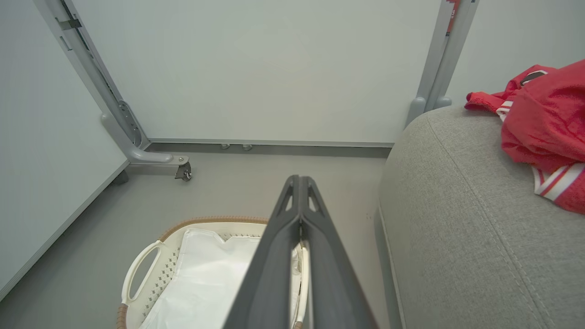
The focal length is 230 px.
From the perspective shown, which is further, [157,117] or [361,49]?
[157,117]

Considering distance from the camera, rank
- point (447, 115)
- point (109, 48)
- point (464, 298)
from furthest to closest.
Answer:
point (109, 48) → point (447, 115) → point (464, 298)

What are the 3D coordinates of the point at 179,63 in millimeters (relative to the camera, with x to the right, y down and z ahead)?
(-353, -369, 680)

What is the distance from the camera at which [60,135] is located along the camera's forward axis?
1.890 feet

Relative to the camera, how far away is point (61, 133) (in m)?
0.578

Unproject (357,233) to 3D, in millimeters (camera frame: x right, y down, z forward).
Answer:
(179, 141, 615)

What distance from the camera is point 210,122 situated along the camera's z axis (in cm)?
81.0

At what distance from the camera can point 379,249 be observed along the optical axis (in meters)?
0.571

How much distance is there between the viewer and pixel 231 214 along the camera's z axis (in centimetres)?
69.5

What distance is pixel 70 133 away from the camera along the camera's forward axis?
1.971 feet

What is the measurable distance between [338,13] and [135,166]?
2.879 ft

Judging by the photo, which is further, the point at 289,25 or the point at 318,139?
the point at 318,139

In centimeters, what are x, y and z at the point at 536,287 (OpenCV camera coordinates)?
(20.2, 8.8, 17.1)

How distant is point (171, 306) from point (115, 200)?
21.73 inches

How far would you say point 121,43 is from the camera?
2.168 ft

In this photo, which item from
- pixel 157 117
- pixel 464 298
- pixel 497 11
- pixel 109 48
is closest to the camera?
pixel 464 298

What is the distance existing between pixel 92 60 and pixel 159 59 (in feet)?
0.755

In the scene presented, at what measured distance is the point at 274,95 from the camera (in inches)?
27.78

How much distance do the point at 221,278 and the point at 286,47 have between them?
61.4 centimetres

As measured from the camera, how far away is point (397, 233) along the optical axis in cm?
38.7

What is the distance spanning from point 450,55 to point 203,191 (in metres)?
0.843

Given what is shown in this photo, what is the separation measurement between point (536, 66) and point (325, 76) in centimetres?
45.5

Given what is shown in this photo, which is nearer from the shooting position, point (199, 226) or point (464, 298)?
point (464, 298)
